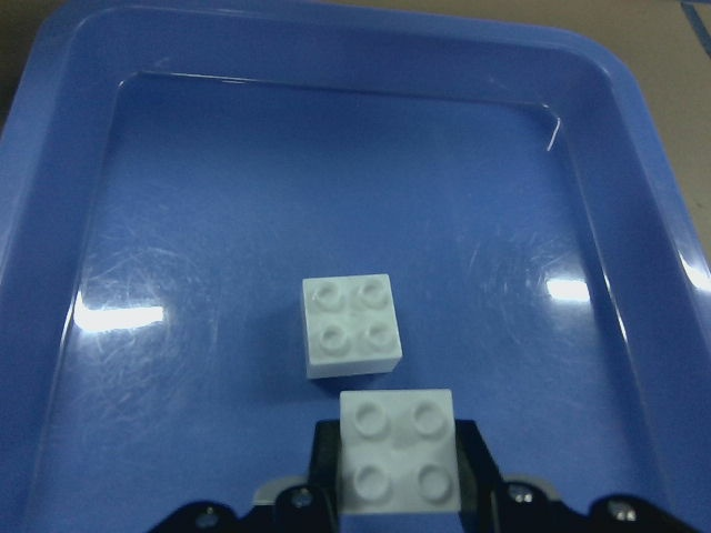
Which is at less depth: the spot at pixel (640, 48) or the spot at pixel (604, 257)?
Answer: The spot at pixel (604, 257)
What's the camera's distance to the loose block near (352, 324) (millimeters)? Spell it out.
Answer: One hundred eighty millimetres
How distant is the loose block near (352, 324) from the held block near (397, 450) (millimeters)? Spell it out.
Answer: Fifty-one millimetres
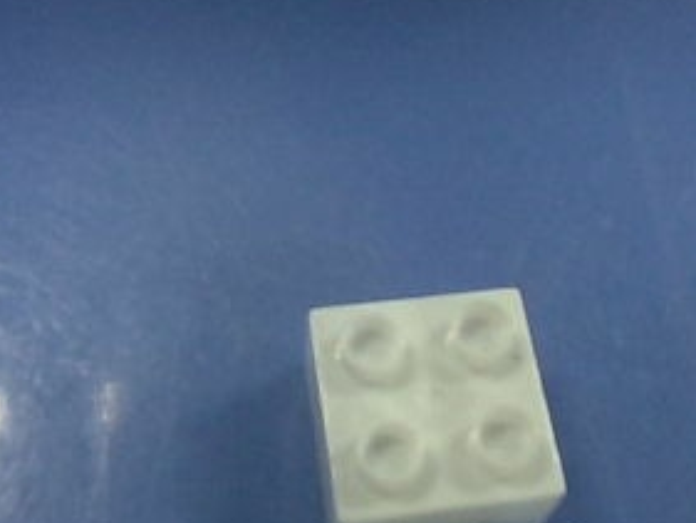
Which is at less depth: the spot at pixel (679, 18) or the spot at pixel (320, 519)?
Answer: The spot at pixel (320, 519)
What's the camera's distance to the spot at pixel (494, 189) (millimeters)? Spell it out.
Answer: Two hundred four millimetres
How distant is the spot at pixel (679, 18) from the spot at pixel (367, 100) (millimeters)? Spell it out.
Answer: Sixty-six millimetres
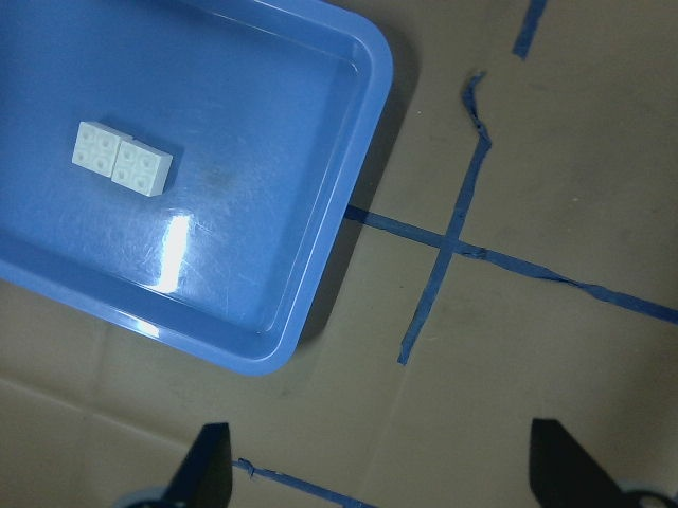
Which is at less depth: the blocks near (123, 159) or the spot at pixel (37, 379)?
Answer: The blocks near (123, 159)
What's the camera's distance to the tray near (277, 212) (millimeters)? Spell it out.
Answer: Three hundred seventy-four millimetres
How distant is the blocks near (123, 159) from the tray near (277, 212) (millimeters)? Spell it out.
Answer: One hundred eighteen millimetres
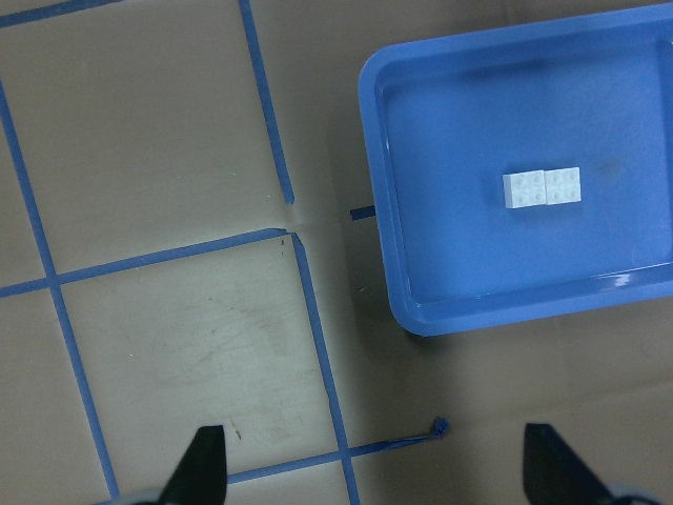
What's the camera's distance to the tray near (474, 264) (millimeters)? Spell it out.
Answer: Four hundred eighty-six millimetres
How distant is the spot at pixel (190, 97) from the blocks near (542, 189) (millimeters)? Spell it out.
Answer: Three hundred forty-one millimetres
